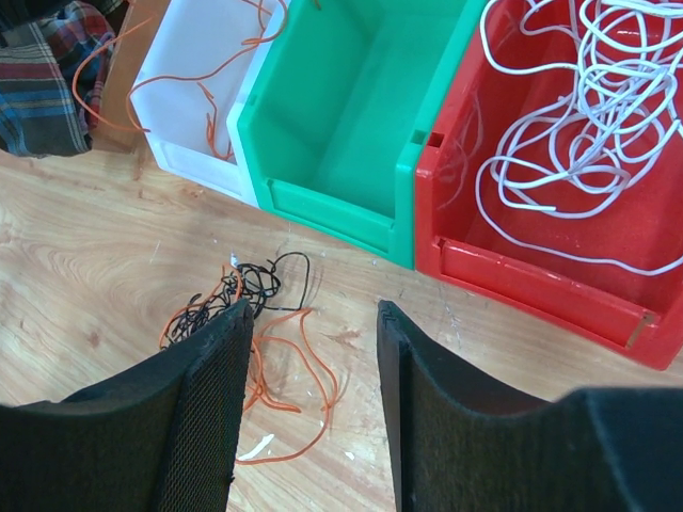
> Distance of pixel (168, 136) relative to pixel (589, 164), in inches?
11.7 inches
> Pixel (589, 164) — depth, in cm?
20.1 centimeters
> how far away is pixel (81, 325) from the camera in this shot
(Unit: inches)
17.1 inches
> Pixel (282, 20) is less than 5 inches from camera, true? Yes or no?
no
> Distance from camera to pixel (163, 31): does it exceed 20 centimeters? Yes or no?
yes
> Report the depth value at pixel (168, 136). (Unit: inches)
14.2 inches
